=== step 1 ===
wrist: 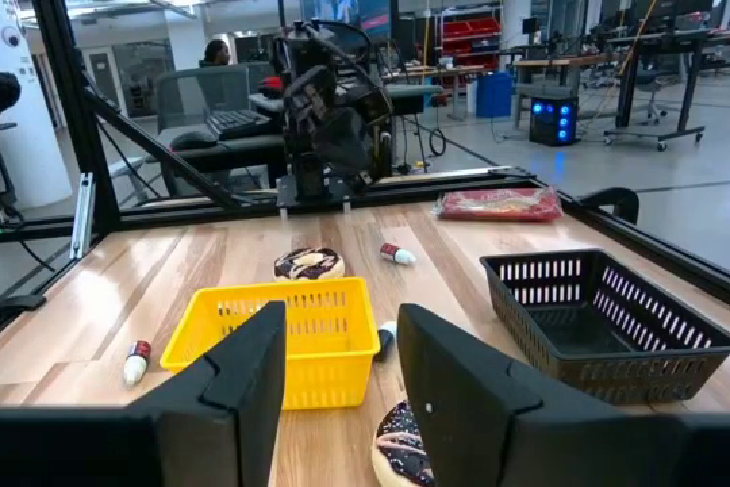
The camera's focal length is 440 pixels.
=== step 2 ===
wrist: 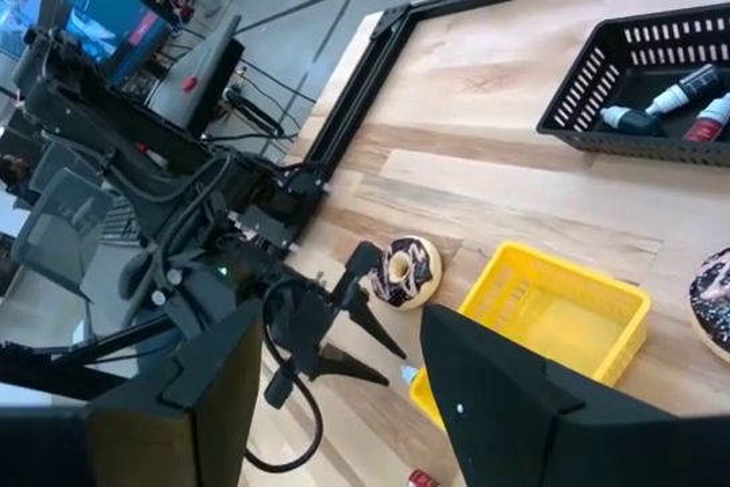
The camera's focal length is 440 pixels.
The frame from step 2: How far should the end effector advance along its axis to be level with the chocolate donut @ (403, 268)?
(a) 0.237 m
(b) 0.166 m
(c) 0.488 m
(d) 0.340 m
d
